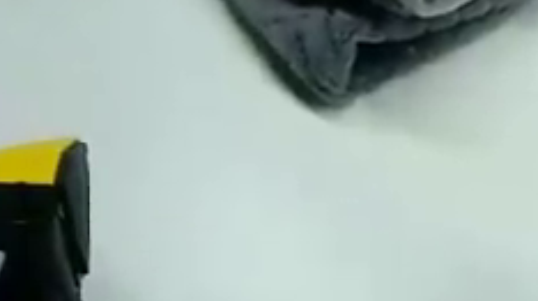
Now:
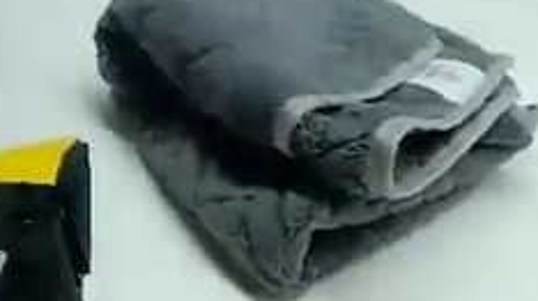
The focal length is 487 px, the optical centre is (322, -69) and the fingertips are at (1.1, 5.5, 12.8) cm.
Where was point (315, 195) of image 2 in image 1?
[358, 12]
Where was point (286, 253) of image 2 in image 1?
[334, 65]
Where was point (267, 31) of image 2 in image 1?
out of view
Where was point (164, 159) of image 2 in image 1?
out of view
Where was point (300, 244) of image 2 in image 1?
[346, 56]
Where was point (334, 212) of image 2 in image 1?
[375, 27]
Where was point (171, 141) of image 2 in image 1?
out of view
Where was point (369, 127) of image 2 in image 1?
out of view
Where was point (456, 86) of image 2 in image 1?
out of view
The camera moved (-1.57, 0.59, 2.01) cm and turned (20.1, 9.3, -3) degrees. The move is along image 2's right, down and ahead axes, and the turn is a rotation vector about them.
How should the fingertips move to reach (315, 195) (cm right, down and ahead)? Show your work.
Same point in image 1: (358, 12)
Lens distortion: large, but it mostly cancels out here
With the camera's turn undone = (358, 12) rotated by (-20.1, -9.3, 3) degrees = (268, 208)
Parallax in x = 268 - 315 = -47 px
Pixels from centre = 268 - 322 = -54 px
Depth = (focal length * move right - pixels from centre * move ahead) / parallax = (487 * (-1.57) - (-54) * 2.01) / (-47) = (-764.59 - (-108.54)) / (-47) = -656.05 / (-47) = 14.0 cm
Right of the camera: about -0.2 cm
Down from the camera: about 8.5 cm
From the fingertips = (right, down, depth) - fingertips = (-0.2, 8.5, 14.0) - (1.1, 5.5, 12.8) = (-1.3, 3.0, 1.2) cm
Between the fingers? no
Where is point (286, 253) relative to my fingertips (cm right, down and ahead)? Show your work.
Same point in image 1: (334, 65)
Lens distortion: too large to triangulate
Estimated depth: about 13.5 cm
Right of the camera: about -1.2 cm
Down from the camera: about 10.7 cm
From the fingertips = (right, down, depth) - fingertips = (-1.2, 10.7, 13.5) - (1.1, 5.5, 12.8) = (-2.3, 5.2, 0.7) cm
Between the fingers? no
